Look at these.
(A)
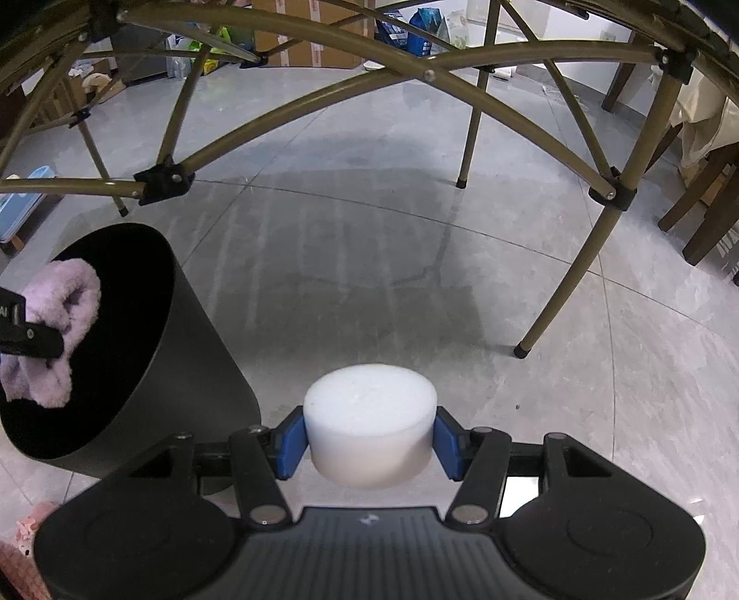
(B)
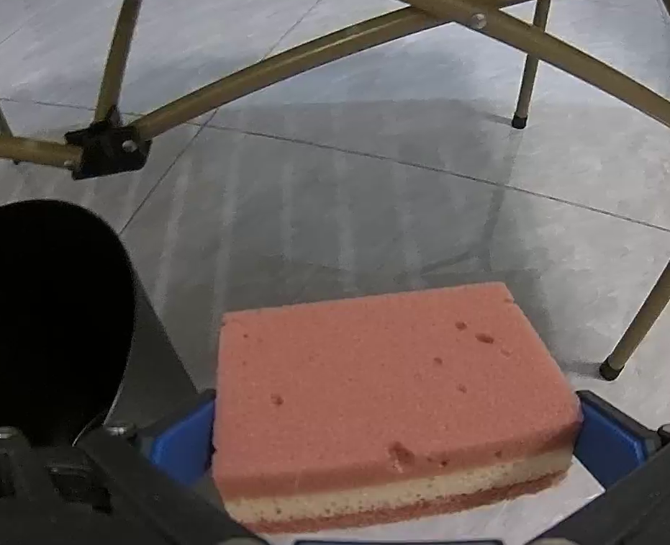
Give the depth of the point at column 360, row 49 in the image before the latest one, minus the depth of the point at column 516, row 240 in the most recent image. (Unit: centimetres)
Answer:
-47 centimeters
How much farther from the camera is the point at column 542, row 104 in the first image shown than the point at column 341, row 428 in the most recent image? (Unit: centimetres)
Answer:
102 centimeters
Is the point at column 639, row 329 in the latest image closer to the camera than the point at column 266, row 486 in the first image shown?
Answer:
no
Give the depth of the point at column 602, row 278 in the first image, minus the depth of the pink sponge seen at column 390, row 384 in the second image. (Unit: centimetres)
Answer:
47 centimeters
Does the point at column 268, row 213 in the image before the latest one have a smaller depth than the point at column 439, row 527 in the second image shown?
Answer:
no
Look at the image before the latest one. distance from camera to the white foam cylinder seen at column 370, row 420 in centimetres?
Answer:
11 centimeters
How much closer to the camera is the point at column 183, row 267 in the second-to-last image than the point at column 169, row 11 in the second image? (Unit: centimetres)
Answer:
49 centimeters
